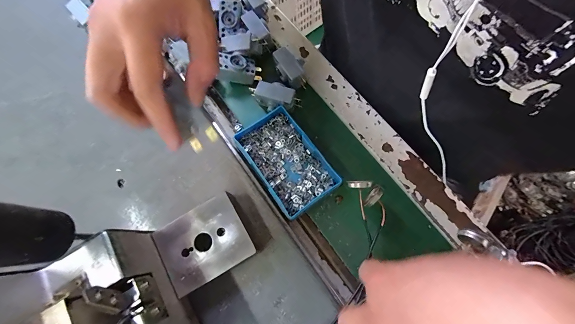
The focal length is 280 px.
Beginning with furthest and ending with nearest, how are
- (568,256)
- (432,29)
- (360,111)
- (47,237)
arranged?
(568,256), (360,111), (432,29), (47,237)

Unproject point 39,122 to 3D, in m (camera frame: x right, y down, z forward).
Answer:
(-0.306, -0.049, 0.341)

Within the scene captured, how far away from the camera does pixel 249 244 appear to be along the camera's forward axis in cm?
25.3

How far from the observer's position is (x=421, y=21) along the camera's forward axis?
24.1 cm

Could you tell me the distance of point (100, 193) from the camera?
1.011 feet

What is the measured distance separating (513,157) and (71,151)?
46.3cm

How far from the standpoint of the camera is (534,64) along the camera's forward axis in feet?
0.592

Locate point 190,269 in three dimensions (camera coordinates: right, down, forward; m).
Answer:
(-0.088, 0.097, 0.251)

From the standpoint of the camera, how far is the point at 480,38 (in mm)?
200

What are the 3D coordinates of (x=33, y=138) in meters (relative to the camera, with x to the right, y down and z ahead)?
(-0.310, -0.029, 0.336)

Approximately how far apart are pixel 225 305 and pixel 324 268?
10.4 centimetres

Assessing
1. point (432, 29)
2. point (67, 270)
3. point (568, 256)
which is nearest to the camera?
point (67, 270)

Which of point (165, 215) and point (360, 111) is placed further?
point (360, 111)

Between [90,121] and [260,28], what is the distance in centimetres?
23.5

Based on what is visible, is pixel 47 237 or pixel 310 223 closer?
pixel 47 237

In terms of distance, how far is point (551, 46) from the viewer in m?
0.169

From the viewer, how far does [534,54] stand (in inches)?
6.99

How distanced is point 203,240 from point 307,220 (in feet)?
0.368

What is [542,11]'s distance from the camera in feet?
0.526

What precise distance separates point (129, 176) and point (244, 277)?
17.2 cm

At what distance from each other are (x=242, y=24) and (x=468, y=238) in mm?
359

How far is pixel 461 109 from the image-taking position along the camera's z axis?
0.846ft
